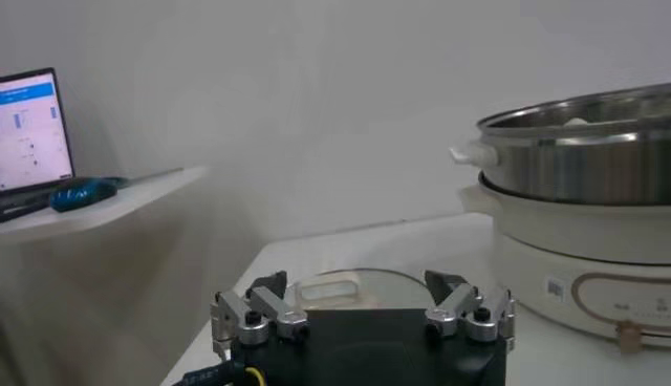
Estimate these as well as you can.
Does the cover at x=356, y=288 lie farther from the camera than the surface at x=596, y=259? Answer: Yes.
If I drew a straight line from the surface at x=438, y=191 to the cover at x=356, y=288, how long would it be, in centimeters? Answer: 38.4 centimeters.
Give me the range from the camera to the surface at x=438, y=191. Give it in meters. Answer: 0.748 meters.
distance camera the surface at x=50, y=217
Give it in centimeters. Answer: 44.0 centimeters.
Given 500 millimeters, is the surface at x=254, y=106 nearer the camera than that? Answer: No.
